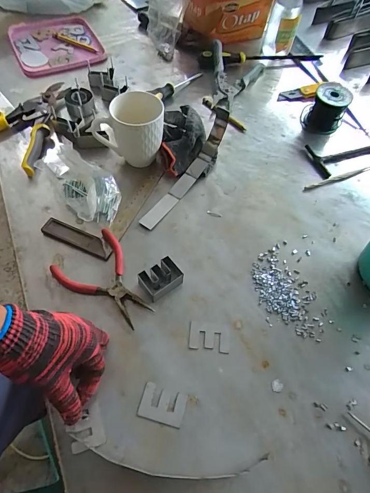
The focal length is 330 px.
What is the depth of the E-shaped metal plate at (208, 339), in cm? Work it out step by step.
Edges: (188, 334), (229, 340)
Physical size parallel to the image plane ≈ 5.5 cm
Size in pixels = sqrt((229 - 188)^2 + (340 - 334)^2) = 41 px
Depth = focal length * physical size / size in pixels = 330 * 5.5 / 41 = 44.3 cm
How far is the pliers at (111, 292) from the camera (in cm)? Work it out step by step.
Edges: (102, 237), (154, 311)
Physical size parallel to the image plane ≈ 12.7 cm
Size in pixels = sqrt((154 - 102)^2 + (311 - 237)^2) = 90 px
Depth = focal length * physical size / size in pixels = 330 * 12.7 / 90 = 46.6 cm
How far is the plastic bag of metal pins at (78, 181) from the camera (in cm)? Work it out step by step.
Edges: (42, 157), (116, 214)
Physical size parallel to the image plane ≈ 14.8 cm
Size in pixels = sqrt((116 - 42)^2 + (214 - 157)^2) = 93 px
Depth = focal length * physical size / size in pixels = 330 * 14.8 / 93 = 52.5 cm
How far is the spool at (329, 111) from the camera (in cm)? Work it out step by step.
Edges: (340, 83), (308, 132)
Physical size parallel to the image plane ≈ 11.5 cm
Size in pixels = sqrt((340 - 308)^2 + (132 - 83)^2) = 59 px
Depth = focal length * physical size / size in pixels = 330 * 11.5 / 59 = 64.3 cm
